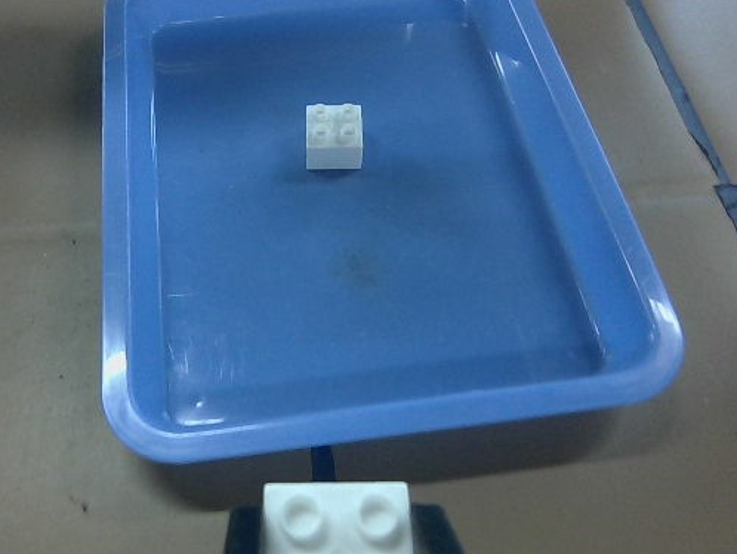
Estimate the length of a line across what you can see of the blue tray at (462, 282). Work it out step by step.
Actual size: about 25.8 cm
Edge pixels: (104, 223), (604, 159)
Size in pixels = sqrt((604 - 104)^2 + (223 - 159)^2) = 504 px
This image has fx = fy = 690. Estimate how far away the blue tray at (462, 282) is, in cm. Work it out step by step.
Distance = focal length * actual size / size in pixels = 690 * 25.8 / 504 = 35.3 cm
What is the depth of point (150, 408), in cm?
31.3
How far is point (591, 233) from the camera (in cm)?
34.6
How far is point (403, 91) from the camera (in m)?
0.42
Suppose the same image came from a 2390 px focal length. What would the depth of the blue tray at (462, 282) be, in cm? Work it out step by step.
Distance = focal length * actual size / size in pixels = 2390 * 25.8 / 504 = 122.3 cm
